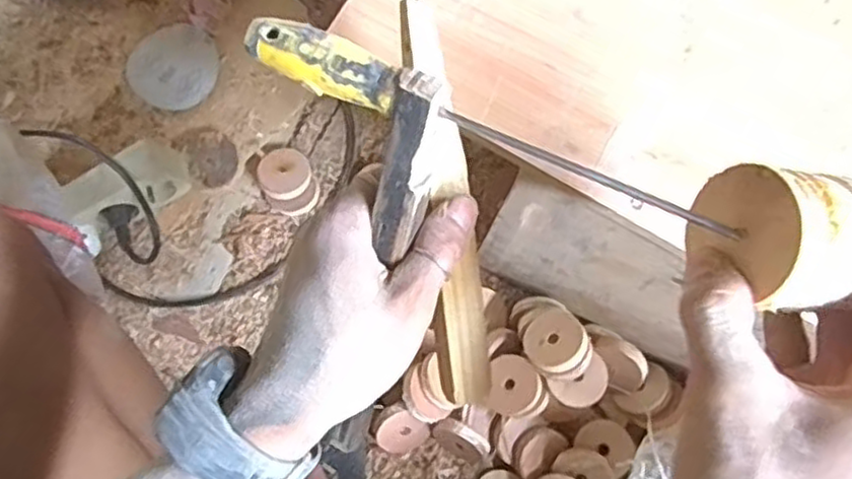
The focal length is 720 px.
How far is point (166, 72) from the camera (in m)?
0.74
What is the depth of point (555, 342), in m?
0.59
